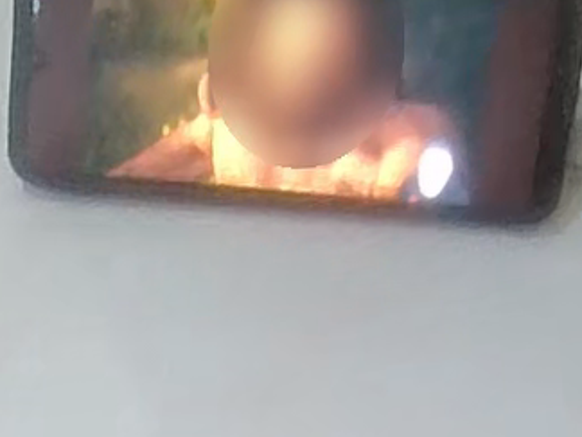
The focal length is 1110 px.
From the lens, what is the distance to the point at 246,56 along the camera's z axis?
0.338m

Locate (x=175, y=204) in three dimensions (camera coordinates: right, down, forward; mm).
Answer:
(-36, -4, 344)

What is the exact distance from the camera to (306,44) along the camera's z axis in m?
0.335

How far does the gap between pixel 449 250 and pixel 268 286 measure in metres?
0.059

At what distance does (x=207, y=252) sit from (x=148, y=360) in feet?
0.150

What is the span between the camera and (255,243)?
336mm

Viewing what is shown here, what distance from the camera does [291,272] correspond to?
1.078 ft

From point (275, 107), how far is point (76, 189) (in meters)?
0.067

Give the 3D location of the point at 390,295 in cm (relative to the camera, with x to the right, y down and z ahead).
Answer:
(2.9, 2.3, 32.7)

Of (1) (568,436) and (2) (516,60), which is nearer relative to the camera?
(1) (568,436)

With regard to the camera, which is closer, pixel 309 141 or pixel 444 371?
pixel 444 371

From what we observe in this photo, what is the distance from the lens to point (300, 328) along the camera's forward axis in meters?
0.313

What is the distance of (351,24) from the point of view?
0.332m

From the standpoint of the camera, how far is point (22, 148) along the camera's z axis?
340 millimetres

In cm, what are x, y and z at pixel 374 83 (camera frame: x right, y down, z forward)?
(2.5, -4.0, 33.5)

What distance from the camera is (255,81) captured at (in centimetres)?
33.9

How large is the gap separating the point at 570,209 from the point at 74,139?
16.2cm

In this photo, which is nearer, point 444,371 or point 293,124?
point 444,371

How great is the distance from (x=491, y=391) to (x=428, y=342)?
0.075 feet

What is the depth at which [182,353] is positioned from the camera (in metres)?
0.299

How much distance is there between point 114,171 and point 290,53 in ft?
0.214
